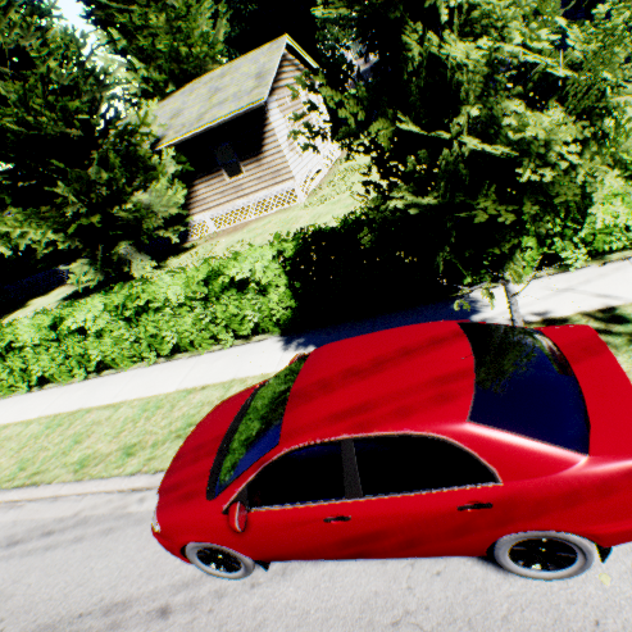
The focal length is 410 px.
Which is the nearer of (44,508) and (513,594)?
(513,594)

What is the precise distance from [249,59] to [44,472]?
64.3 feet

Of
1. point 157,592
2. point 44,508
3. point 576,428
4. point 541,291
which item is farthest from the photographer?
point 44,508

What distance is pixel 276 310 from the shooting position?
7.98 meters

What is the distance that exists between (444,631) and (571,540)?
4.11 ft

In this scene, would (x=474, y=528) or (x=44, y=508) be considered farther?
(x=44, y=508)

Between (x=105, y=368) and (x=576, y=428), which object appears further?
(x=105, y=368)

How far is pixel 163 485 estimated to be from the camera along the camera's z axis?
467 centimetres

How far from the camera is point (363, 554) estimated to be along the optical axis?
362cm

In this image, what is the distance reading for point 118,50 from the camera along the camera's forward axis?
21.6 meters

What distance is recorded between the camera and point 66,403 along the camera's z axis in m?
9.76

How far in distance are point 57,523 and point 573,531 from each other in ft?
22.5

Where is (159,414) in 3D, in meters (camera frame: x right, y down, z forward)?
(-2.81, 1.77, 7.63)

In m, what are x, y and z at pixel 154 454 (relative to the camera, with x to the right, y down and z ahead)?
(-2.52, 2.17, 6.66)

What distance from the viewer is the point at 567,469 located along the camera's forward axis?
108 inches

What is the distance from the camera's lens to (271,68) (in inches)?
682

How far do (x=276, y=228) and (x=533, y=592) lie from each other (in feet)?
48.5

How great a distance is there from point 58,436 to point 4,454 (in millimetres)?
1330

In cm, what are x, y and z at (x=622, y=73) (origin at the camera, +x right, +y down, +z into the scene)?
(223, -177, 283)

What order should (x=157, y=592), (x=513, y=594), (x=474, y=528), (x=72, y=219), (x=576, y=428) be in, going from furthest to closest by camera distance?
1. (x=72, y=219)
2. (x=157, y=592)
3. (x=513, y=594)
4. (x=474, y=528)
5. (x=576, y=428)

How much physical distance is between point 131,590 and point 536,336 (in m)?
5.17

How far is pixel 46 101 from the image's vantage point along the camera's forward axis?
14561 millimetres

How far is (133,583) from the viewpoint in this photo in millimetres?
4890
